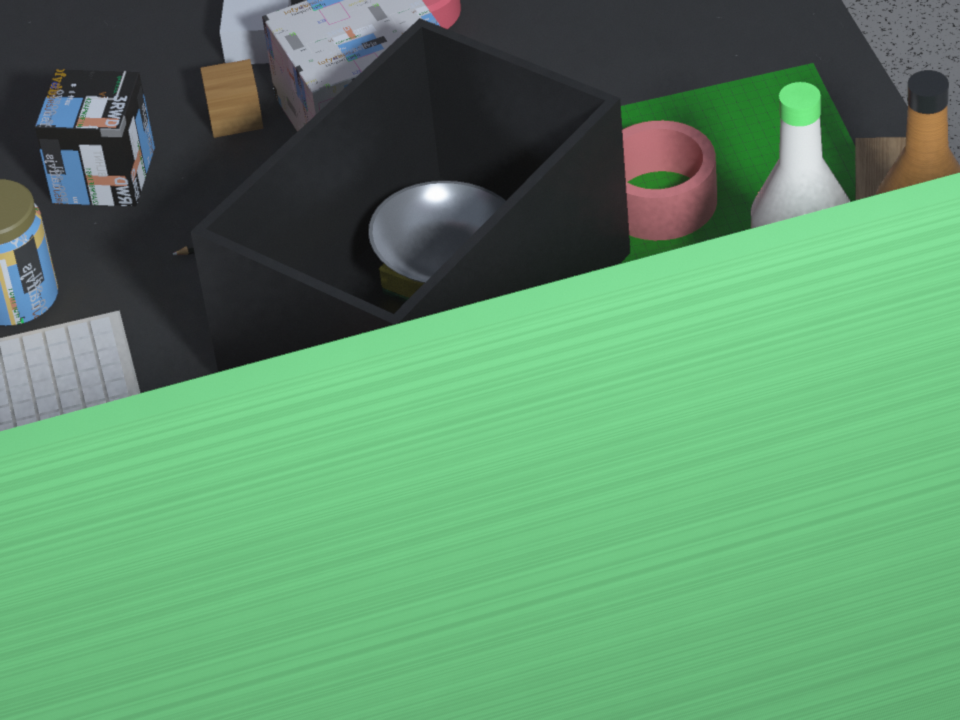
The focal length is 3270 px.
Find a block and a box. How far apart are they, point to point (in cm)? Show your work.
Block: at (232, 98), depth: about 284.3 cm
Box: at (95, 137), depth: about 276.2 cm
Offset across the image: about 11.7 cm
Depth offset = 284.3 - 276.2 = 8.1 cm
Total distance = sqrt(offset across the image^2 + depth offset^2) = sqrt(11.7^2 + 8.1^2) = 14.2 cm
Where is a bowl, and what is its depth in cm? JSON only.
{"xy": [428, 225], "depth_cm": 270.7}
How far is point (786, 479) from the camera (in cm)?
217.0
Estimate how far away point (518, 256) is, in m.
2.561
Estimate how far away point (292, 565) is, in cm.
208.5
